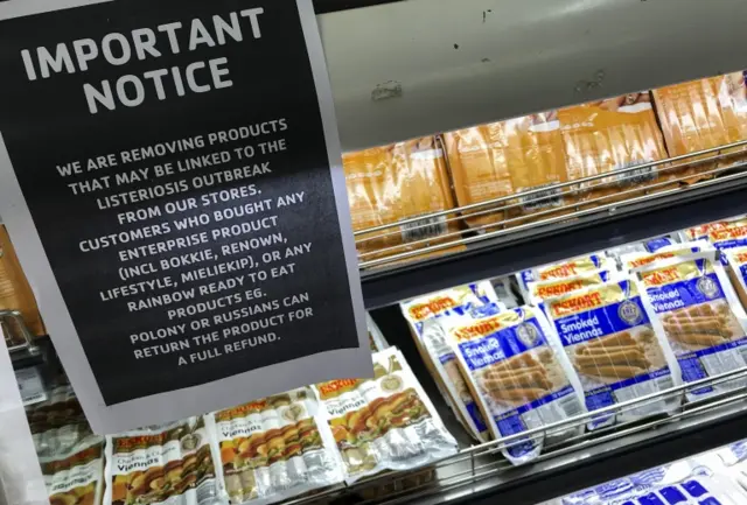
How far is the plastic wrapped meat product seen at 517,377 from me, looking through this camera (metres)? 0.980 m
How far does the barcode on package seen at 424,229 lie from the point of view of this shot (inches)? 40.0 in
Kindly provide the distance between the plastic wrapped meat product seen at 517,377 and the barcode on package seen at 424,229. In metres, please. 0.196 m
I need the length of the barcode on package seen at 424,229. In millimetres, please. 51 mm
